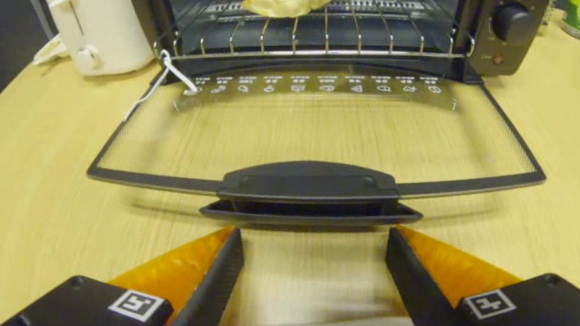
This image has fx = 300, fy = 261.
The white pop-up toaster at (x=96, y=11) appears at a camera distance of 19.7 cm.
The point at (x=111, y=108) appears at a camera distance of 24.7 cm.
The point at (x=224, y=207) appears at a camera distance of 14.7 cm.
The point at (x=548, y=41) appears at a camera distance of 26.4 cm.
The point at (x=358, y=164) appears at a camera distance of 18.8 cm.
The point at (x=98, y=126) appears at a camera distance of 23.2 cm.
